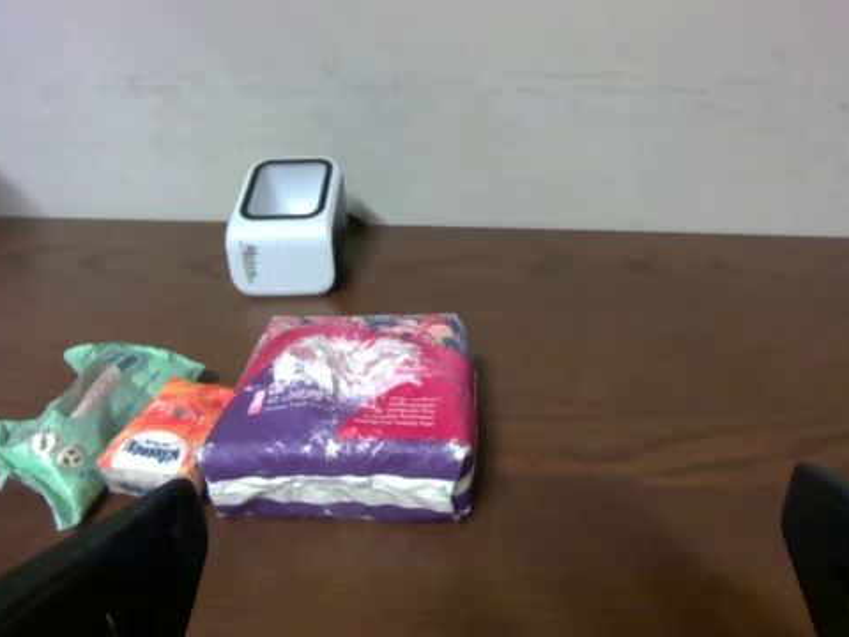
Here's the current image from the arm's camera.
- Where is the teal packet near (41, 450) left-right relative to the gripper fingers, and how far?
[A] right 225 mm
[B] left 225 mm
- B
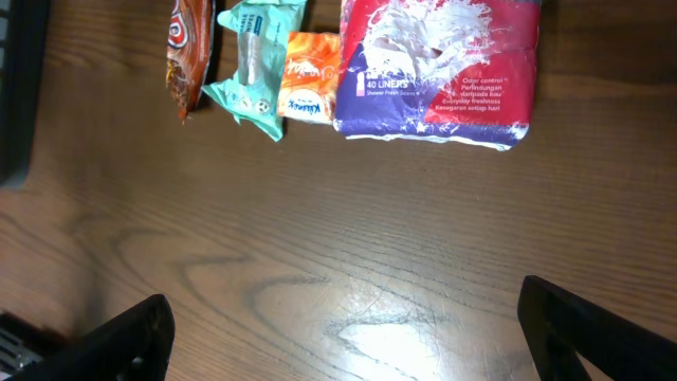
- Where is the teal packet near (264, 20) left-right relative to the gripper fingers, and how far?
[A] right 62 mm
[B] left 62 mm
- B
